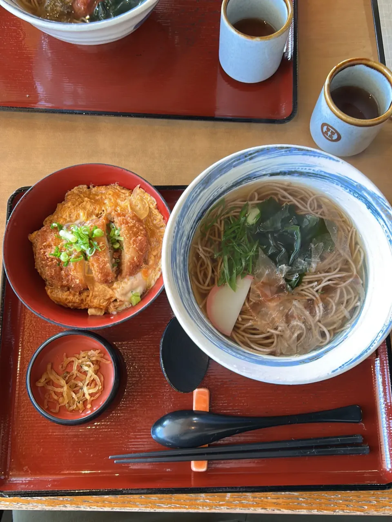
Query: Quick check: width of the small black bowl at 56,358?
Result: Approx. 3.3 inches.
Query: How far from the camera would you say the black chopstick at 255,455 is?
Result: Approx. 17.4 inches.
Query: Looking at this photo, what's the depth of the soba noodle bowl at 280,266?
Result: Approx. 17.7 inches.
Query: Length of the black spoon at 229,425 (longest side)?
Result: Approx. 7.0 inches.
